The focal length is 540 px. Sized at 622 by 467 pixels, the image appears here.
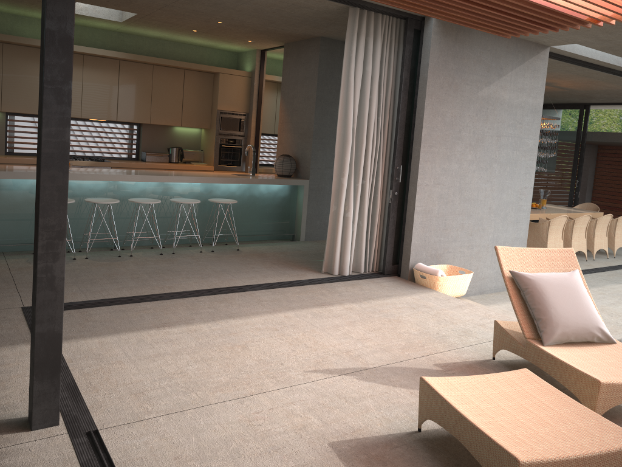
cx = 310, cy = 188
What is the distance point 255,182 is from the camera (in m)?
7.32

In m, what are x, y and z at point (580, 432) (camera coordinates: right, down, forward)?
(1.23, 1.11, 2.44)

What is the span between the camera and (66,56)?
8.03ft

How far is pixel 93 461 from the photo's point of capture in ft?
7.74

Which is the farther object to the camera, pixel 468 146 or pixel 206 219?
pixel 206 219

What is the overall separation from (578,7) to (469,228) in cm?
288

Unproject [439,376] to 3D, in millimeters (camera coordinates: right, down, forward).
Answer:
(860, 1255, 3593)

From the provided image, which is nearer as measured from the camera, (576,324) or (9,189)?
(576,324)

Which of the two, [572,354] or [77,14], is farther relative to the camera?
[77,14]

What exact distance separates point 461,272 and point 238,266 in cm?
274

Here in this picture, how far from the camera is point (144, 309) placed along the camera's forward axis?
4.45 metres

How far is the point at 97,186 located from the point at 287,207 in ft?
8.77

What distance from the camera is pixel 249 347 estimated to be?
3.82 meters

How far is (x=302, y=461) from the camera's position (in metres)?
2.52

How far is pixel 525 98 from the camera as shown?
6928 mm

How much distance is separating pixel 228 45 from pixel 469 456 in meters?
7.75

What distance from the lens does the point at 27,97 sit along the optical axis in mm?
7670

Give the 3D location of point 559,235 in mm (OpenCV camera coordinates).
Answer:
(4231, 792, 9130)

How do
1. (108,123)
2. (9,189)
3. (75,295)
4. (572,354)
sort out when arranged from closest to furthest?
(572,354) < (75,295) < (9,189) < (108,123)

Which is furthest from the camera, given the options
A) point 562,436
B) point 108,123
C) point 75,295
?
point 108,123

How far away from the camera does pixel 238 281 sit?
542cm

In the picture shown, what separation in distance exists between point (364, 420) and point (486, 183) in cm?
441

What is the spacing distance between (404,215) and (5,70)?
5.82m
